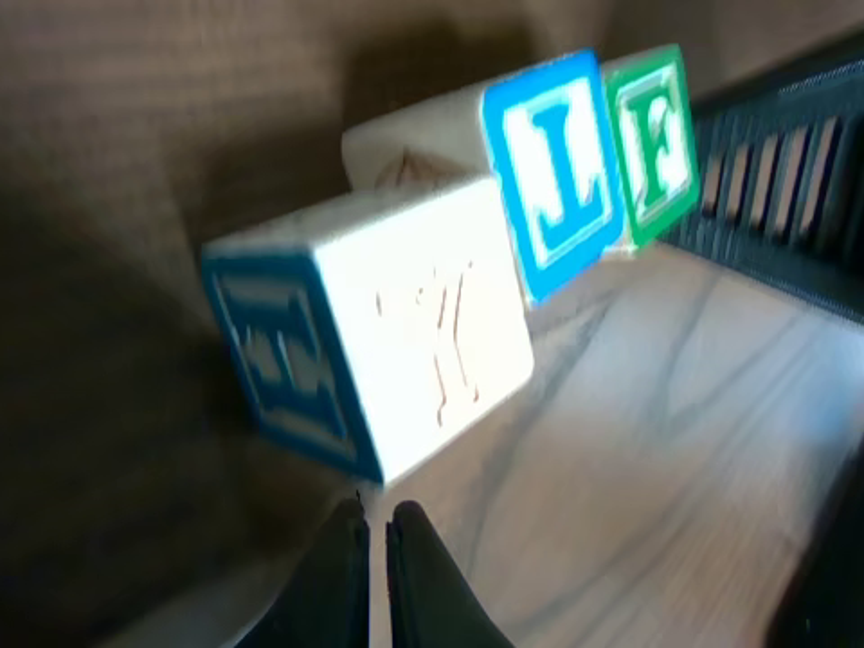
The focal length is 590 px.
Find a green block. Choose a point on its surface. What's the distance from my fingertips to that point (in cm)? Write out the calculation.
Where the fingertips would meet: at (372, 531), depth ≈ 9.5 cm
Green block: at (645, 78), depth ≈ 9.9 cm
Forward = object depth − fingertip depth = 9.9 − 9.5 = 0.4 cm
Right of the fingertips ≈ 4.6 cm
Down from the fingertips ≈ -7.6 cm
Distance = √(forward² + right² + down²) = √(0.4² + 4.6² + (-7.6)²) = 8.9 cm
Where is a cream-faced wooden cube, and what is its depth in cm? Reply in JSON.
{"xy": [364, 294], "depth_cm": 6.3}
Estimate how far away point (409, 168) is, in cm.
8.5
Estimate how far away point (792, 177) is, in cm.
12.2
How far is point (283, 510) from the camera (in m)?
0.094
